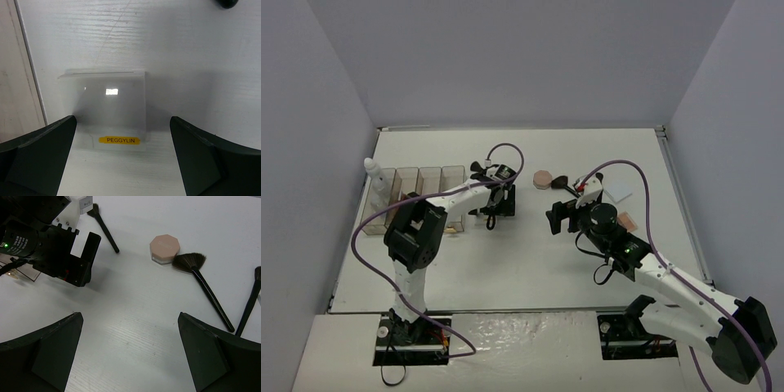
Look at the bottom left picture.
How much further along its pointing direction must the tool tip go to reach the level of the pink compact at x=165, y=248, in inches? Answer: 8.9 in
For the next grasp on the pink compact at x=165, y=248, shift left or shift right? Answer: right
